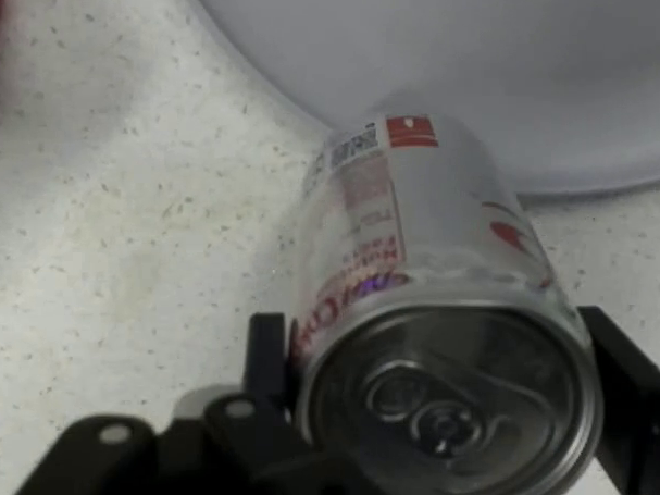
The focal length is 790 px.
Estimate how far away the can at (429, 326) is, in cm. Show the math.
Real span ≈ 5.4 cm
Edges: (297, 397), (549, 263)
Span in the image = √((549 − 297)² + (397 − 263)²) = 285 px
Depth = focal length × real span ÷ span in the image = 790 × 5.4 ÷ 285 = 15.0 cm
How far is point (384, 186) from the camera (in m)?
0.17
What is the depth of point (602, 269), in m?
0.29
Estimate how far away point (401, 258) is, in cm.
14.8
